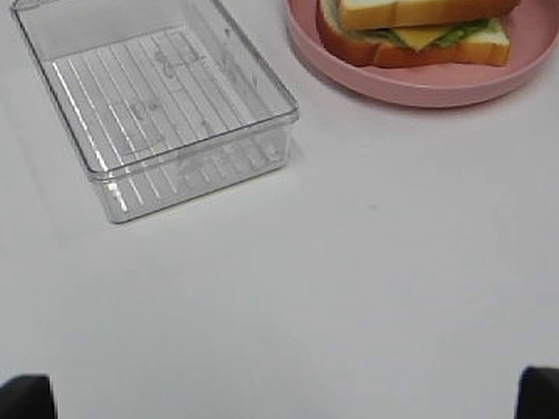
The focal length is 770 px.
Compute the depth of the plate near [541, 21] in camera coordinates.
approximately 58.3 cm

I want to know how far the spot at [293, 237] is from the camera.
approximately 46.5 cm

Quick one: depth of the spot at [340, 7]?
approximately 53.9 cm

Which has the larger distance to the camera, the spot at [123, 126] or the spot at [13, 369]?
the spot at [123, 126]

